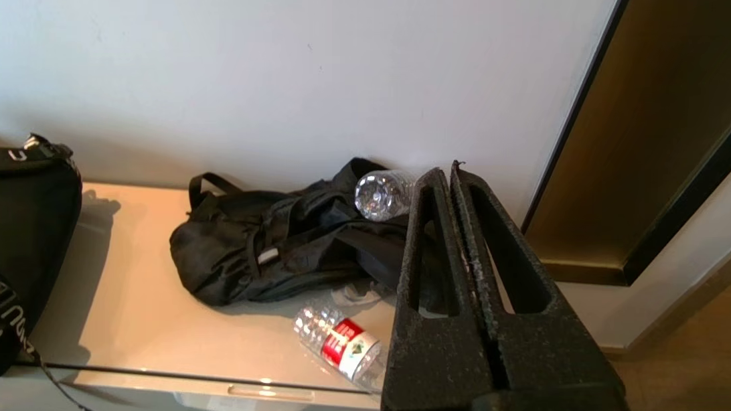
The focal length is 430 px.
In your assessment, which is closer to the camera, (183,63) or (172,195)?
(183,63)

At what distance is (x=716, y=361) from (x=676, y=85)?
52.39 inches

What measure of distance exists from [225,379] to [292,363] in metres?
0.090

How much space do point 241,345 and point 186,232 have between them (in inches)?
7.22

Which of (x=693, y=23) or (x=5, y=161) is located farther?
(x=5, y=161)

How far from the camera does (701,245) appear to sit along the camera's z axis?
2.831 feet

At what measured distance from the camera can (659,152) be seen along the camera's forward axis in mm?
679

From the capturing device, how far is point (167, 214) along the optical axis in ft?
2.558

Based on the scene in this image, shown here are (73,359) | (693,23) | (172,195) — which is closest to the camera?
(693,23)

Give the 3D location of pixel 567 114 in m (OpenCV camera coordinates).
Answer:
(0.291, -0.130, 0.603)

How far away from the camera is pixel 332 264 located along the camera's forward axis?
1.921ft

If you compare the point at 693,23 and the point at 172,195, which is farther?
the point at 172,195

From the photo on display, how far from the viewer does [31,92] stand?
0.685m

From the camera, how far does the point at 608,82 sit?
563 millimetres

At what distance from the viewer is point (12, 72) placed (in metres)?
0.659

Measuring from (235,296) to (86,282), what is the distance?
0.871 feet

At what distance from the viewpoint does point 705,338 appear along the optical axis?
57.05 inches

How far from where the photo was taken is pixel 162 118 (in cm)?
69.6

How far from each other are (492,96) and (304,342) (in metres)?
0.433

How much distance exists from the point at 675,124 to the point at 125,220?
3.012 ft

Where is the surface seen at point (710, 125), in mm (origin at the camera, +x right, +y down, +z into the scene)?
(537, -125, 635)

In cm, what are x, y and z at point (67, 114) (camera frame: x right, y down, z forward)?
(-47.7, -14.7, 71.4)

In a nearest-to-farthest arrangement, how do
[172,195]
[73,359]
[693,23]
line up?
[693,23] < [73,359] < [172,195]
